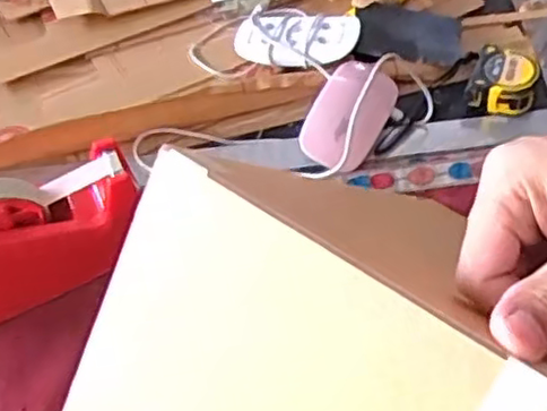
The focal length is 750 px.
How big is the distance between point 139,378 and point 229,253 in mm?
70

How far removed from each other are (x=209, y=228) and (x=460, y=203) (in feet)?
1.367

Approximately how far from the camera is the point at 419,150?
2.353 feet

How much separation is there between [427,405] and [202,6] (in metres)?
0.659

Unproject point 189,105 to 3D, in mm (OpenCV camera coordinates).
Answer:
(-79, -94, 725)

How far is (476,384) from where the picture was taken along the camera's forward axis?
0.785 ft

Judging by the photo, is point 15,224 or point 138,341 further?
point 15,224

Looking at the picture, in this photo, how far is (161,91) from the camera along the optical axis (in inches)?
30.07

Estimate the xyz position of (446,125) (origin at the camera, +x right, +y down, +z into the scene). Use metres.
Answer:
(0.171, -0.079, 0.729)

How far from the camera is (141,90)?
2.532 feet

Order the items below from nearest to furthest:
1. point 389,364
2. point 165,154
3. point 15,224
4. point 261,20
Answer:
point 389,364, point 165,154, point 15,224, point 261,20

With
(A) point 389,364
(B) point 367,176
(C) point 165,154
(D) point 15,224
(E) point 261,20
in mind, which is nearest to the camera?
(A) point 389,364

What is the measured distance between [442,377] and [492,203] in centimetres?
6.6

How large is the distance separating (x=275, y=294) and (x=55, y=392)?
37.0cm

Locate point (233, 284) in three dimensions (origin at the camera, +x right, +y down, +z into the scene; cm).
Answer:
(-1.5, 3.0, 28.8)

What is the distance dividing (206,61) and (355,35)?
15.7 centimetres

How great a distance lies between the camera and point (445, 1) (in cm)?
83.5

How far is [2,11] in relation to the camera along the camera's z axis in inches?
33.10

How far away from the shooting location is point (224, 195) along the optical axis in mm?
282

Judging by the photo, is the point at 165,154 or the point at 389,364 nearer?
the point at 389,364

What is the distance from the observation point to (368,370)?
10.25 inches

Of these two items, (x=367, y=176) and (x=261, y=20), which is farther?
(x=261, y=20)

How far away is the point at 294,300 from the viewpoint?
27.4 centimetres
